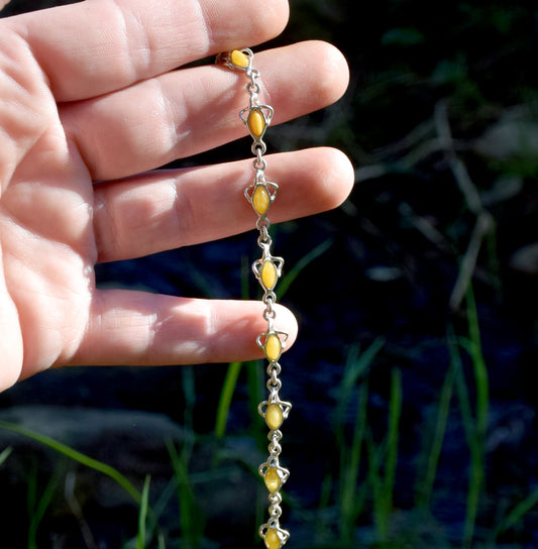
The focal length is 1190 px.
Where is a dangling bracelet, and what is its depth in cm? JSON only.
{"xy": [265, 280], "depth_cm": 33.5}
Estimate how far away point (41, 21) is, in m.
0.321
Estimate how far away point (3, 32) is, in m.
0.322
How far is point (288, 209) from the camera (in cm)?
33.7
